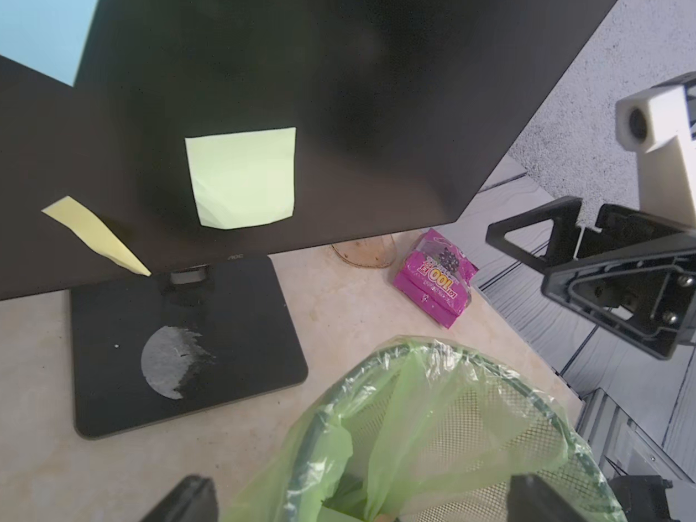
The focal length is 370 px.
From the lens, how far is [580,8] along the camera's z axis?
31.0 cm

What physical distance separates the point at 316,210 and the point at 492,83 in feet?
0.621

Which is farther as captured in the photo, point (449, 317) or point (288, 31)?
point (449, 317)

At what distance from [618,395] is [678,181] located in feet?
2.089

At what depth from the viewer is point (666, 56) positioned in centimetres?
52.7

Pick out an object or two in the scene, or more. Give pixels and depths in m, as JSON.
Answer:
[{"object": "pink packet", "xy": [435, 281], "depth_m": 0.632}]

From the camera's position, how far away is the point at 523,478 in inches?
3.42

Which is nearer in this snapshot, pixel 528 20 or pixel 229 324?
pixel 528 20

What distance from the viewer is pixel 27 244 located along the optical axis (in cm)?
24.7

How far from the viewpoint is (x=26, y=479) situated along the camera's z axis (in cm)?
33.0

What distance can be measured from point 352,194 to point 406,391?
180 millimetres

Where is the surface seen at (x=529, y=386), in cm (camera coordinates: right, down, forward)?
(13.8, 8.9, 28.1)

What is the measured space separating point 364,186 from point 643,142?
21.2 centimetres

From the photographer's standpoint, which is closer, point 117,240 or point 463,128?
point 117,240

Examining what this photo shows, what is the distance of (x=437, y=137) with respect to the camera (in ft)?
1.165

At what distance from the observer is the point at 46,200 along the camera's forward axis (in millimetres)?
230

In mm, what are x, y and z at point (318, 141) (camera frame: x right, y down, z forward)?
(-23, -87, 293)

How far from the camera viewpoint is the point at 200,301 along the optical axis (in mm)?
484
